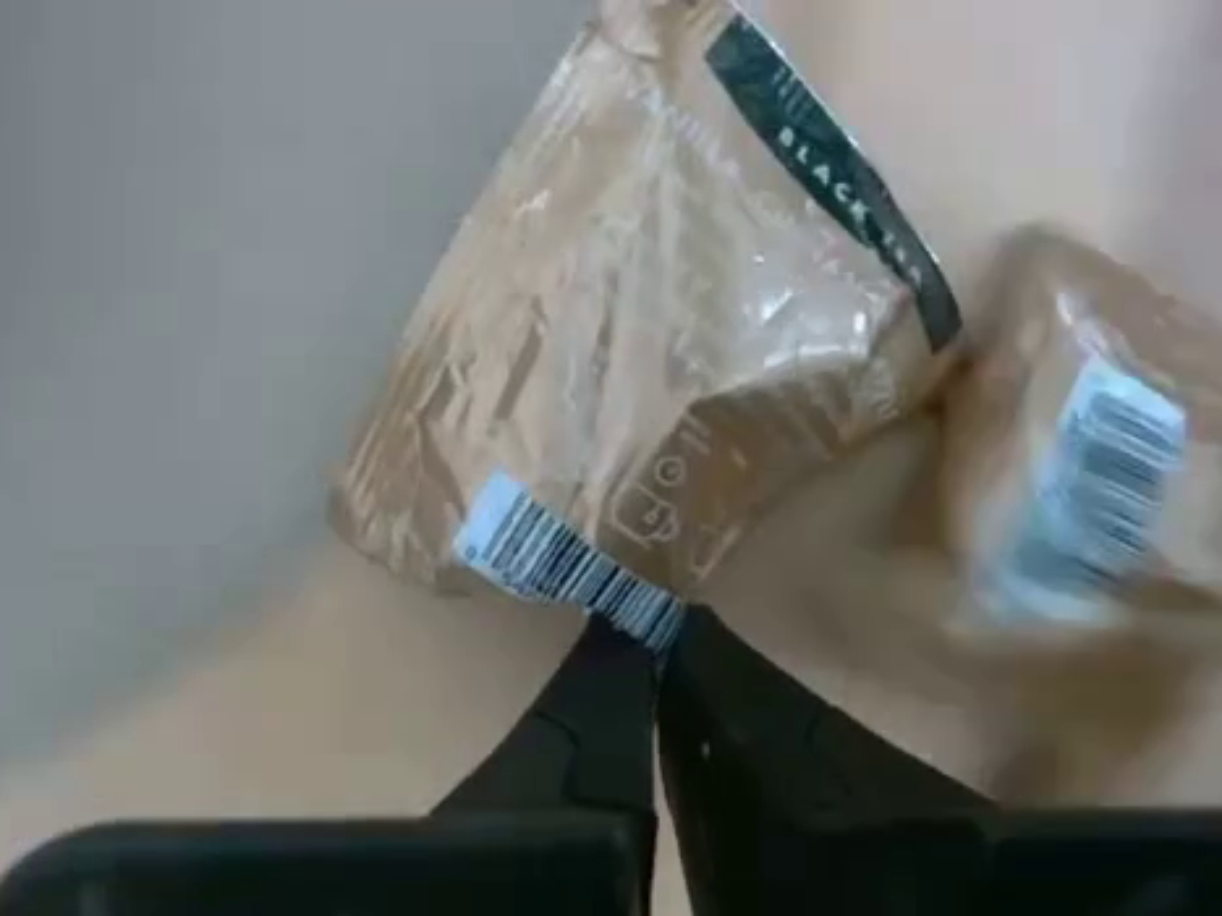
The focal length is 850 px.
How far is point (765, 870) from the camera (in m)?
0.063
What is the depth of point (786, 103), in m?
0.085
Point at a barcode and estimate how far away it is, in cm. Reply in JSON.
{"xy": [556, 556], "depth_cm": 8.9}
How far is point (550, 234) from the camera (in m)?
0.086
